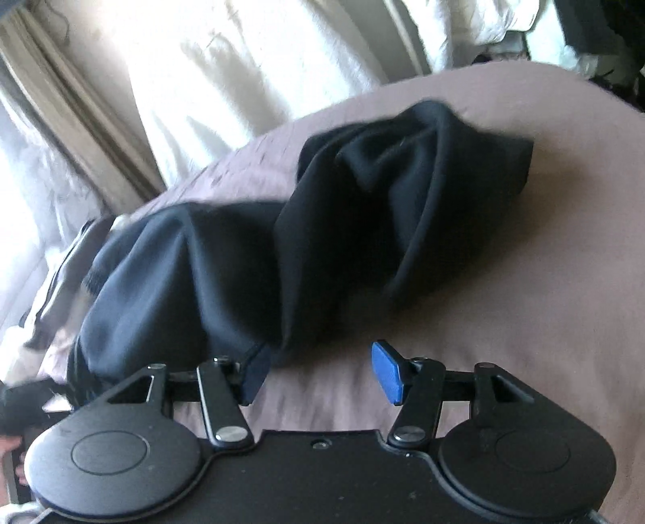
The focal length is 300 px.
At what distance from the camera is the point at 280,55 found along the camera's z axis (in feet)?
2.285

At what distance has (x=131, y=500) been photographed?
0.033 m

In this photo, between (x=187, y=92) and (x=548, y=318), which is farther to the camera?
(x=187, y=92)

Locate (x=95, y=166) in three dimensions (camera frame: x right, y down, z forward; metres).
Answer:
(-0.999, -0.521, 1.031)

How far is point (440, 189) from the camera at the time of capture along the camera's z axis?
6.76 inches

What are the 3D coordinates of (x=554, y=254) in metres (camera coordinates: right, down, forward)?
(0.195, -0.021, 0.189)

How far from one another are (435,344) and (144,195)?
145.5 cm

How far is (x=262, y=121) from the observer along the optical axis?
82.6 centimetres

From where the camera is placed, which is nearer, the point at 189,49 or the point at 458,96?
the point at 458,96

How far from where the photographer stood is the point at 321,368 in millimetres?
232

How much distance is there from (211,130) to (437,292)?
36.38 inches

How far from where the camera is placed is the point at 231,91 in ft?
2.479

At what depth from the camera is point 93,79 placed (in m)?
0.947

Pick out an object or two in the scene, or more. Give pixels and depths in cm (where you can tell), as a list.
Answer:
- beige curtain (71, 120)
- sweatpants (363, 209)
- white sheet (241, 80): 75.1 cm

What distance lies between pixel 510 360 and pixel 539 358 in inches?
0.83

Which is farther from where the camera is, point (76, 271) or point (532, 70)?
point (76, 271)

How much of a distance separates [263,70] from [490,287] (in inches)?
34.25

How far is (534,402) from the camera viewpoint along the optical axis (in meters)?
0.061
